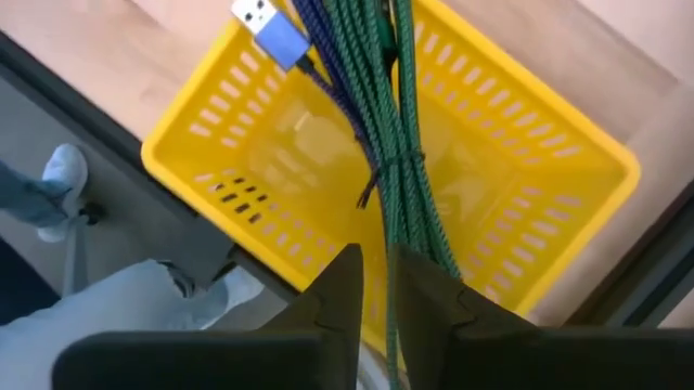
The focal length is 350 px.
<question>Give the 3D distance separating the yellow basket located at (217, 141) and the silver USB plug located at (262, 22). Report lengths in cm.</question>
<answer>5.8</answer>
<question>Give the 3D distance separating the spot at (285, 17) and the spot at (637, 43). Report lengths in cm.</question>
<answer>17.7</answer>
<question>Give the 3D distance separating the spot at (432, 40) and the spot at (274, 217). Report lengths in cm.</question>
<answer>10.1</answer>
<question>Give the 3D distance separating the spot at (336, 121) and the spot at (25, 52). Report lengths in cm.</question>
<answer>17.9</answer>
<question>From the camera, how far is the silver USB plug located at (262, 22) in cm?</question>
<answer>12.8</answer>
